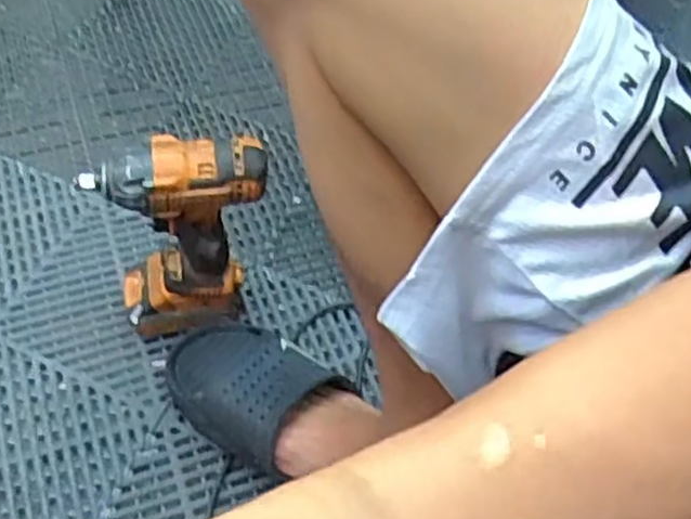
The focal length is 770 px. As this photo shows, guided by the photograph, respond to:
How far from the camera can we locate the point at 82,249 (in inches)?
32.66

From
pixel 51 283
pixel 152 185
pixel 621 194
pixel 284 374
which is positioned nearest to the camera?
pixel 621 194

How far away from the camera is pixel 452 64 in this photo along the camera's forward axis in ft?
1.174

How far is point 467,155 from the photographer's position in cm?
38.4

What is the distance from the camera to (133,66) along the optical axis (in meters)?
1.006

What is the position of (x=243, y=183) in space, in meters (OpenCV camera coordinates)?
(-0.085, -0.063, 0.631)

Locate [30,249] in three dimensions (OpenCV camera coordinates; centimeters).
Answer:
(-34.1, -1.1, 82.1)

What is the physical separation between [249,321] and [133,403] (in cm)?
14.3

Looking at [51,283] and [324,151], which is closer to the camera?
[324,151]

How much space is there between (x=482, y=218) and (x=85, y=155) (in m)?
0.638

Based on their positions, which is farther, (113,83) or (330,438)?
(113,83)

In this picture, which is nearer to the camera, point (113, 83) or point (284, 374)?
point (284, 374)

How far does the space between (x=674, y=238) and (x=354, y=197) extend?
16.8 cm

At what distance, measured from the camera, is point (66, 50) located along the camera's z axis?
0.998m

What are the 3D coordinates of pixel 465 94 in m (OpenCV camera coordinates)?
(0.057, -0.079, 0.365)

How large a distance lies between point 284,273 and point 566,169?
0.502 m

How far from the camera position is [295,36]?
1.262 ft

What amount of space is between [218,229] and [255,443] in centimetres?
19.0

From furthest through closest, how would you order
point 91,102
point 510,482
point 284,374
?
point 91,102 > point 284,374 > point 510,482

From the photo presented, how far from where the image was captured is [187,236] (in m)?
0.681

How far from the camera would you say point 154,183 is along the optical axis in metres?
0.610

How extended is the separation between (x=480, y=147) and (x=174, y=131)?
655mm

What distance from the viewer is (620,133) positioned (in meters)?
0.378
